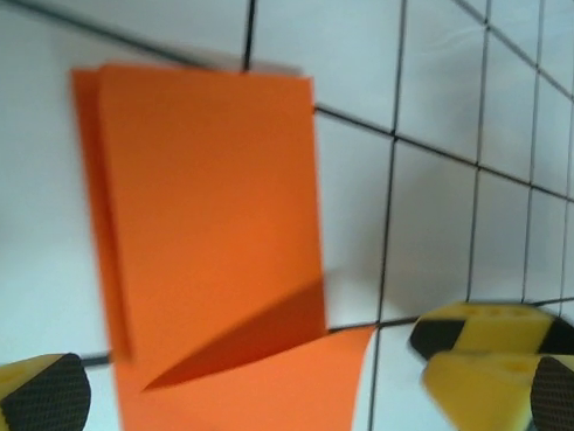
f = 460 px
Q1. How far from the camera would you say point (113, 430) is? (Unit: inches)
A1. 6 inches

Q2. Which is nearer to the camera, would you say: the paper at (212, 229) or point (54, 64)?
A2. point (54, 64)

Q3. What depth does the camera see point (174, 318) at? (Unit: inches)
A3. 6 inches

Q4. Measure point (54, 64) to the paper at (212, 229), straight line. (Unit: inches)
A4. 3 inches

Q5. depth of point (569, 145)
(Unit: inches)
A5. 18 inches

